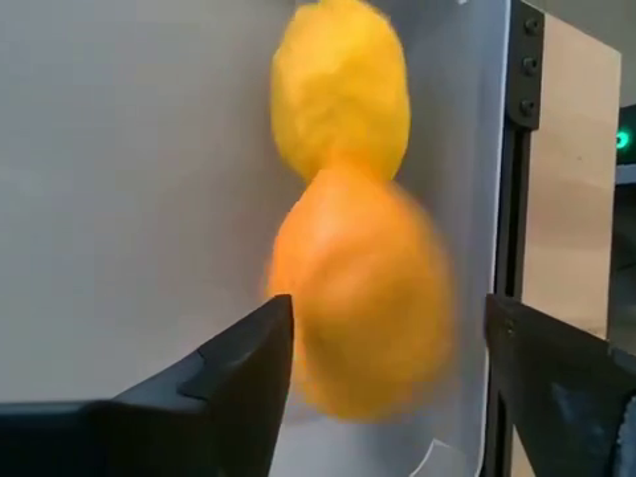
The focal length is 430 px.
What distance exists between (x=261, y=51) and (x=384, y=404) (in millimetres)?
136

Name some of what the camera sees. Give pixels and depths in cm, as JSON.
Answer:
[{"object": "orange-yellow fruit", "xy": [355, 312], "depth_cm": 12.5}]

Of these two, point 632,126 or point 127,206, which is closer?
point 127,206

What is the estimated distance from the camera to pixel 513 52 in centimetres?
19.4

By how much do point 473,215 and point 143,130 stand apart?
118 mm

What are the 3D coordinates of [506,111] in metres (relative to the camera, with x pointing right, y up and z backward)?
(0.088, 0.059, -0.192)

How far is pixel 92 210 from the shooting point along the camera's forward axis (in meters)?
0.15

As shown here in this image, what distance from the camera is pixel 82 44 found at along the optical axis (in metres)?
0.14

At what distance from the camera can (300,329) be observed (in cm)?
12.6

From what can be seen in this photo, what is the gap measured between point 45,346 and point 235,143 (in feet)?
0.30

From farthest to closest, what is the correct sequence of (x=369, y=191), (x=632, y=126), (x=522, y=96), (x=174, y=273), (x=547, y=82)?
(x=632, y=126) > (x=547, y=82) > (x=522, y=96) > (x=174, y=273) > (x=369, y=191)

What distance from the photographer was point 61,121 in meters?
0.14

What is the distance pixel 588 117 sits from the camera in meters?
0.26

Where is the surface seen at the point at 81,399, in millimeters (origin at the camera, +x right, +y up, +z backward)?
(-77, -53, -147)

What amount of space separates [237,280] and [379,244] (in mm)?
63

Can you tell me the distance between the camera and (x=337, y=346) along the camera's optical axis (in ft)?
0.41

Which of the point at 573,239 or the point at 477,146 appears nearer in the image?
the point at 477,146

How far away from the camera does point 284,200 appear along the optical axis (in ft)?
0.57
